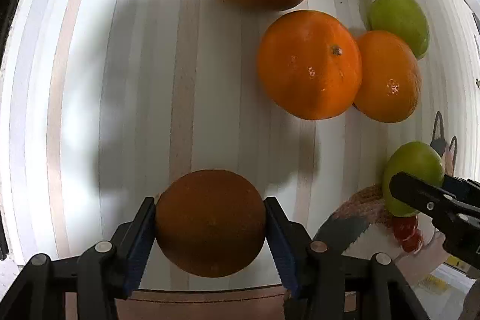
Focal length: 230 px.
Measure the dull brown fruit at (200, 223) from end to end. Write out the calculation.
Physical size ≈ 4.8 cm
Edges: (155, 223), (265, 223)
Size in pixels = 265 - 155 = 110 px
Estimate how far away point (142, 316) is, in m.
0.133
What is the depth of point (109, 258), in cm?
6.6
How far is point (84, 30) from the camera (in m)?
0.123
